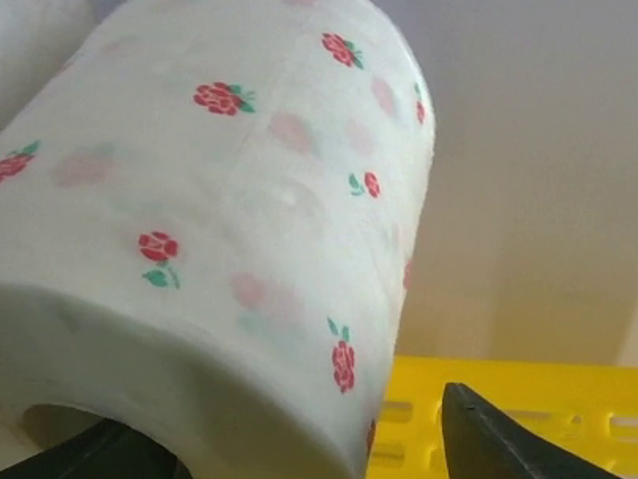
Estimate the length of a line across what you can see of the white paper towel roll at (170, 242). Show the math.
Real size: about 9.1 cm
Opposite edges: (29, 107), (372, 434)
Size in pixels = sqrt((372 - 29)^2 + (434 - 107)^2) = 474 px
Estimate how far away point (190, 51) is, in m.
0.125
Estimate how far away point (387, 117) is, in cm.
14.6
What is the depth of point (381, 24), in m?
0.155
